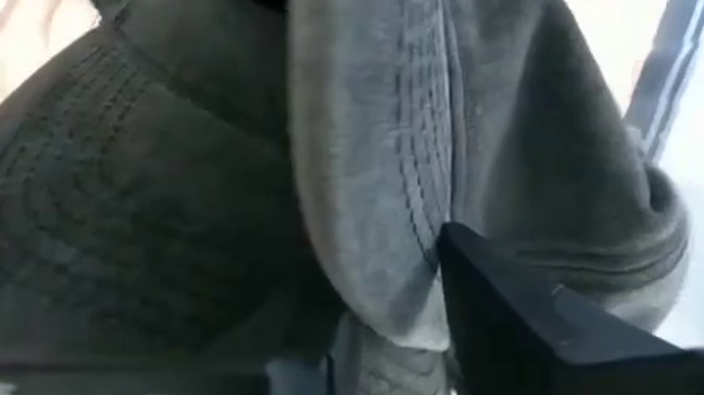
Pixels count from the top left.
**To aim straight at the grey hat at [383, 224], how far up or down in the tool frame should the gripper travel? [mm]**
14 millimeters up

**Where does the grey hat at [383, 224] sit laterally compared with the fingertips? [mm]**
7 millimeters left

